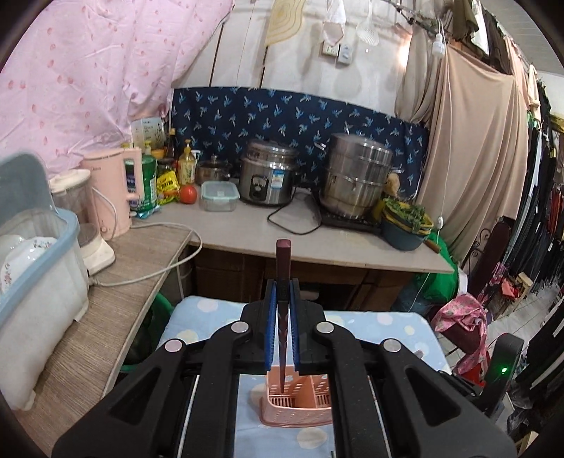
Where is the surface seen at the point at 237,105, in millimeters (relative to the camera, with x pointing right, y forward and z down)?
(-225, 945, -618)

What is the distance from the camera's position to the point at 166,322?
24.06 inches

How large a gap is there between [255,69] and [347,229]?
0.96m

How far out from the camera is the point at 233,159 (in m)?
1.11

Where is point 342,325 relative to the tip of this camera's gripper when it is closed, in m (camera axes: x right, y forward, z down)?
(0.144, 0.338, 0.197)

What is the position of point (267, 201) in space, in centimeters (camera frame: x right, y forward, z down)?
(-6.3, 88.5, -11.0)

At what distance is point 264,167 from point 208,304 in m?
0.56

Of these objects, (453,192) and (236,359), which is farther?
(453,192)

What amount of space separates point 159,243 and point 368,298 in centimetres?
90.0

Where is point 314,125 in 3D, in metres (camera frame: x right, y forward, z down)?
(0.162, 0.997, -0.518)

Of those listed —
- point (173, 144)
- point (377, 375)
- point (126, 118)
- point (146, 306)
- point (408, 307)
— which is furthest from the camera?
point (408, 307)

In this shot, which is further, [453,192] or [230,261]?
[453,192]

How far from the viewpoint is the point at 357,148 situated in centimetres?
72.5

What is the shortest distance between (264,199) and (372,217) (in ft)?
1.54

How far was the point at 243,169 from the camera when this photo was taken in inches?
33.96

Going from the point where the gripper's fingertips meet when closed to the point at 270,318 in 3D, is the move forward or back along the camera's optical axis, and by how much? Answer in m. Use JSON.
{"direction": "back", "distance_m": 0.042}

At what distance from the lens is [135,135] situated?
744mm

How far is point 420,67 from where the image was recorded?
78.7 centimetres

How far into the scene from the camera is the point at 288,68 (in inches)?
37.10

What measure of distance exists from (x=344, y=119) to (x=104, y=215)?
43.17 inches

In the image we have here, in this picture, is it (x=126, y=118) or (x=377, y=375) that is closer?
(x=377, y=375)

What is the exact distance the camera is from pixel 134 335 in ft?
0.95

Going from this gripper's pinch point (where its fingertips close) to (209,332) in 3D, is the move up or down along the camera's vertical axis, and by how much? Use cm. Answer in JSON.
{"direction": "down", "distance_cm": 18.5}

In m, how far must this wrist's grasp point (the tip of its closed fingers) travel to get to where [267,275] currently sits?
0.70

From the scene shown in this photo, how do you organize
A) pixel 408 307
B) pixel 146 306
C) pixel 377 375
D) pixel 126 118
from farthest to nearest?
pixel 408 307 → pixel 126 118 → pixel 146 306 → pixel 377 375

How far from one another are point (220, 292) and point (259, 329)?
2.856 ft

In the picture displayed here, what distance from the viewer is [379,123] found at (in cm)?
98.6
